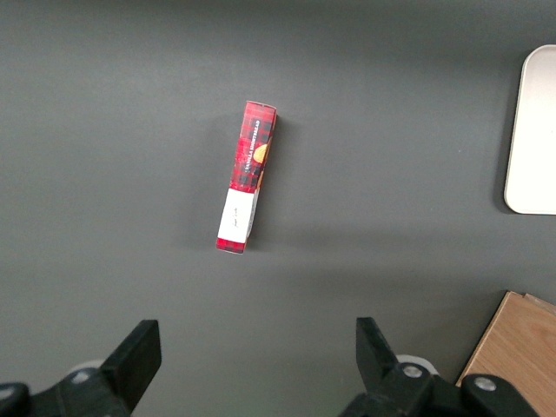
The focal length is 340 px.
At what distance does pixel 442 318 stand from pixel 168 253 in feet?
1.606

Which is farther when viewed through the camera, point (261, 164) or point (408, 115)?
point (408, 115)

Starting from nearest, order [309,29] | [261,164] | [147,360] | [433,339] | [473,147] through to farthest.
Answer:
[147,360] → [261,164] → [309,29] → [473,147] → [433,339]

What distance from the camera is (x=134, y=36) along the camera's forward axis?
19.80 inches

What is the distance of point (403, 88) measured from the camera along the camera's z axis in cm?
52.2

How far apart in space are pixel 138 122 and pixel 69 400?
1.652 feet

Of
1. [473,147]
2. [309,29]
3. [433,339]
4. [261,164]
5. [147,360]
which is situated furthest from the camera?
[433,339]

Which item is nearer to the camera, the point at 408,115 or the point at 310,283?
the point at 408,115

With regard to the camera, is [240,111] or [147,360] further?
[240,111]

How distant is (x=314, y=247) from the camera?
56.5cm

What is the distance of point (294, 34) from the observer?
1.659 feet

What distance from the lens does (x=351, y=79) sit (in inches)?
20.41

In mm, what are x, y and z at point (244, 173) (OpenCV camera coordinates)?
(-49, -54, 456)

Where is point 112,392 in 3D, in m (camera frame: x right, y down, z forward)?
(-0.046, 0.049, 0.092)

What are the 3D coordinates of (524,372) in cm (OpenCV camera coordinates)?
(36.8, 24.1, 50.7)

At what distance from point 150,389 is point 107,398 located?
654mm

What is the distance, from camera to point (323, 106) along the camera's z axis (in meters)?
0.525

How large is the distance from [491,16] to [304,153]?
34.8cm

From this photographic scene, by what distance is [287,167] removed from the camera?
0.544 metres

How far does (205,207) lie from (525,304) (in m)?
0.542

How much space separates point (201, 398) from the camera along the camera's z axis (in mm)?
617

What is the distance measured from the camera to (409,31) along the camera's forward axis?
20.01 inches

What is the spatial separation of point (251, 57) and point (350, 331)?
0.496 metres
